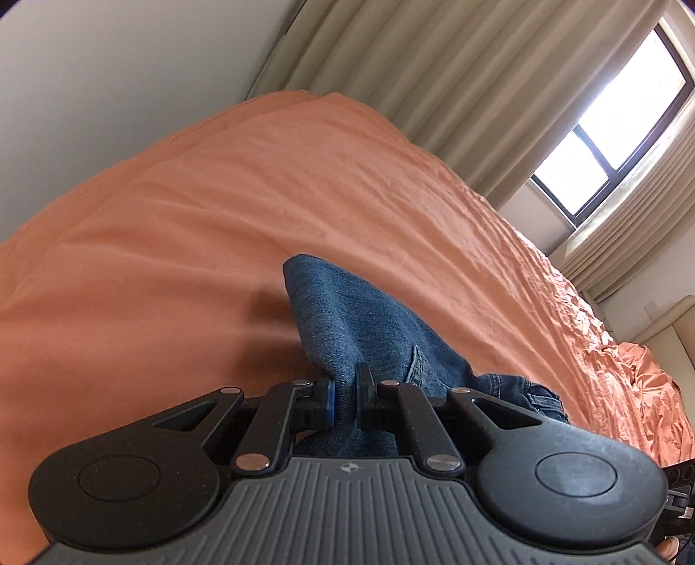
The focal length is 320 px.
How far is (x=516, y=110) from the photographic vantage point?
1221 mm

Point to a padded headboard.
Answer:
[669, 330]

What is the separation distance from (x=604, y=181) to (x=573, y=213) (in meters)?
0.347

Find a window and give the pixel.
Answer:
(608,131)

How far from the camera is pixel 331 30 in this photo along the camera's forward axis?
1182 mm

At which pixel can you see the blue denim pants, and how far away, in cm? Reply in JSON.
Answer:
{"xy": [356, 322], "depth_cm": 17.8}

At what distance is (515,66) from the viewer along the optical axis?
112.7 centimetres

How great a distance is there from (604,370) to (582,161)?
1468mm

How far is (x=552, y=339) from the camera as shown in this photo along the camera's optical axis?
0.628 meters

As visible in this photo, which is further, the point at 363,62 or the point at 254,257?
the point at 363,62

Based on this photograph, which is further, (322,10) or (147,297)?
(322,10)

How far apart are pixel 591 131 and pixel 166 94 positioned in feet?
7.362

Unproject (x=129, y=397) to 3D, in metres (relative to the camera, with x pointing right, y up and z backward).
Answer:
(-0.135, -0.067, -0.158)

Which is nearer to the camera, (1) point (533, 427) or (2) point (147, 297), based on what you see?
(1) point (533, 427)

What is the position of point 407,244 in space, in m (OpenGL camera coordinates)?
(0.087, 0.063, -0.471)

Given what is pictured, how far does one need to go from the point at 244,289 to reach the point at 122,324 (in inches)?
4.17

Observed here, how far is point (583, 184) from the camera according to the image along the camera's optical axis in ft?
5.477

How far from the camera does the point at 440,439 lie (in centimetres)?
6.8

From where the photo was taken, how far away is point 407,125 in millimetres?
1408

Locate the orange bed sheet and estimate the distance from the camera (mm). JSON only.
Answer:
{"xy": [217, 244], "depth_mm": 270}

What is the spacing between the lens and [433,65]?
4.015 ft
